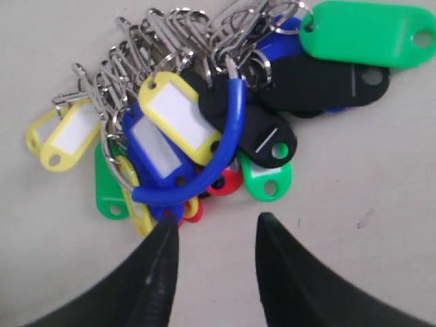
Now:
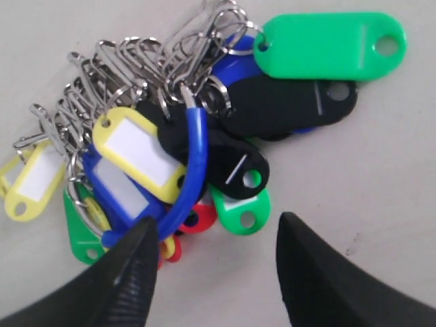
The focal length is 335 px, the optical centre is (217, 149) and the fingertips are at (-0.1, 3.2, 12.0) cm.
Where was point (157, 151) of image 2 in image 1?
[196, 116]
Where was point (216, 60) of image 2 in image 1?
[262, 36]
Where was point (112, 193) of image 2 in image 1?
[147, 153]
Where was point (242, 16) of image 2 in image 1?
out of view
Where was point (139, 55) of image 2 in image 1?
[188, 25]
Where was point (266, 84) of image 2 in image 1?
[306, 63]
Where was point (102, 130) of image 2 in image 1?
[148, 91]
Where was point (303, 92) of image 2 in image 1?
[340, 74]
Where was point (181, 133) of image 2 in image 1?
[222, 101]
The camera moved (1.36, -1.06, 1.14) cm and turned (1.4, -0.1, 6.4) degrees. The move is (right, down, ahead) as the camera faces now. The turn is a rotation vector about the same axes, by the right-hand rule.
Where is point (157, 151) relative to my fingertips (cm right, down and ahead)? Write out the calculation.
Match in image 1: (196, 116)
Lens distortion: small
Corrected for the turn = (196, 116) rotated by (-1.4, 0.1, -6.4) degrees = (194, 127)
Parallax in x = 194 - 157 = 37 px
Pixels from centre = 194 - 217 = -23 px
Depth = (focal length * move right - pixels from centre * move ahead) / parallax = (335 * 1.36 - (-23) * 1.14) / 37 = (455.6 - (-26.22)) / 37 = 481.82 / 37 = 13.0 cm
Right of the camera = (x - centre x) * depth / focal length = (157 - 217) * 13.0 / 335 = -2.3 cm
Down from the camera = (y - centre y) * depth / focal length = (151 - 149) * 13.0 / 335 = 0.1 cm
Offset = (right, down, depth) - fingertips = (-2.3, 0.1, 13.0) - (-0.1, 3.2, 12.0) = (-2.2, -3.1, 1.0) cm
If I closed now, would that point be between the fingertips? no
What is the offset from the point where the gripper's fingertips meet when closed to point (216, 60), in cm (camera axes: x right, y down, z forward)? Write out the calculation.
Match in image 1: (262, 36)
Lens distortion: small
Corrected for the turn = (262, 36) rotated by (-1.4, 0.1, -6.4) degrees = (250, 41)
Parallax in x = 250 - 216 = 34 px
Pixels from centre = 250 - 217 = 33 px
Depth = (focal length * move right - pixels from centre * move ahead) / parallax = (335 * 1.36 - 33 * 1.14) / 34 = (455.6 - 37.62) / 34 = 417.98 / 34 = 12.3 cm
Right of the camera = (x - centre x) * depth / focal length = (216 - 217) * 12.3 / 335 = 0.0 cm
Down from the camera = (y - centre y) * depth / focal length = (60 - 149) * 12.3 / 335 = -3.3 cm
Offset = (right, down, depth) - fingertips = (0.0, -3.3, 12.3) - (-0.1, 3.2, 12.0) = (0.1, -6.5, 0.3) cm
If I closed now, would that point be between the fingertips? no
